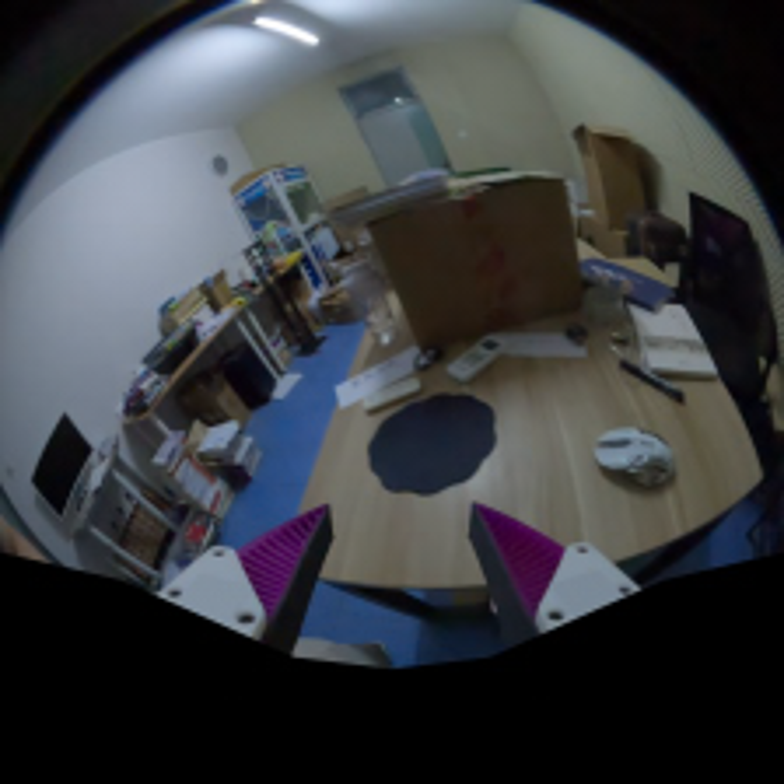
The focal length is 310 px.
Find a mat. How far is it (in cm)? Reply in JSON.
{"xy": [435, 442], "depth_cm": 48.4}
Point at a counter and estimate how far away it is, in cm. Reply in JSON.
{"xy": [526, 439], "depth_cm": 42.1}
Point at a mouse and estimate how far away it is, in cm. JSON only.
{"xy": [635, 453], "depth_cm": 28.6}
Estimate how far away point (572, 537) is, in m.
0.286
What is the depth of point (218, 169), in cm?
243.1
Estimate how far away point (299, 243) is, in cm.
299.1
